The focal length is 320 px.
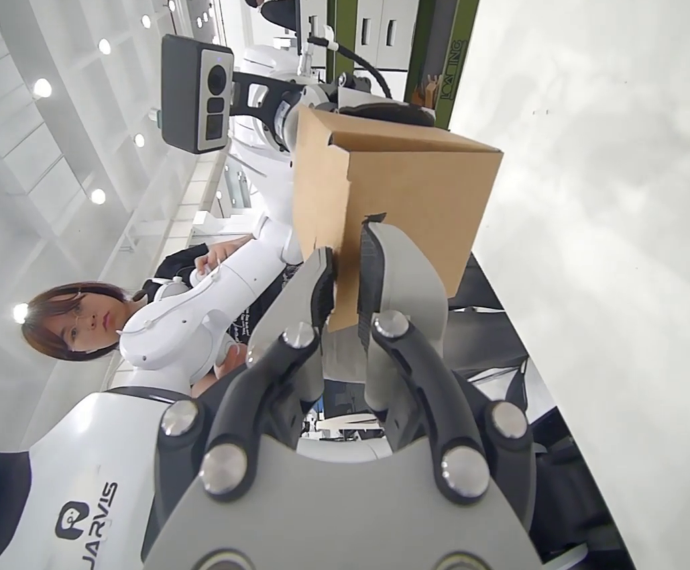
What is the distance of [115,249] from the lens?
437.7 centimetres

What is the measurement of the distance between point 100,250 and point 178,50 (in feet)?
17.070

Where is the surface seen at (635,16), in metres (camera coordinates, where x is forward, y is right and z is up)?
(0.197, 0.231, 0.210)

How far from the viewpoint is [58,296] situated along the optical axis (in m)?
0.677

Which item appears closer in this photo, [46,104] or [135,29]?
[46,104]

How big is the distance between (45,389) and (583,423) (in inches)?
182.07

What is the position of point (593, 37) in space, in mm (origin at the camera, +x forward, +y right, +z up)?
(238, 226, 223)

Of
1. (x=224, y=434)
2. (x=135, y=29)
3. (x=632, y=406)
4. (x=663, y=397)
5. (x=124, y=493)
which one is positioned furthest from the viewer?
(x=135, y=29)

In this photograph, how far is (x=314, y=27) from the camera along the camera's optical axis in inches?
53.39

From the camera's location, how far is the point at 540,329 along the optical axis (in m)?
0.390

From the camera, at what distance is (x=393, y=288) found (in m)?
0.095

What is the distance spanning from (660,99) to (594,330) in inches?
8.40

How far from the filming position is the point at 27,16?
3096 mm

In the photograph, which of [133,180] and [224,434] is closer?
[224,434]

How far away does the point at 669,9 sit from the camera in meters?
0.172

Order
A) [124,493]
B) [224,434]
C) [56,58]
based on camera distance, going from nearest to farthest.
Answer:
[224,434] → [124,493] → [56,58]

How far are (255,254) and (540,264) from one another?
1.469 feet

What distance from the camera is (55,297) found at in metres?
0.676

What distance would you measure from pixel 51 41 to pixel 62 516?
218.38 inches

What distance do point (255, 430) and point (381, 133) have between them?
0.121 meters

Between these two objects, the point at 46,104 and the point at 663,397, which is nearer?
the point at 663,397

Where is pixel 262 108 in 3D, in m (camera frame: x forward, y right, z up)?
(0.258, -0.073, 0.152)

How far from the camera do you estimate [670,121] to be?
7.71 inches
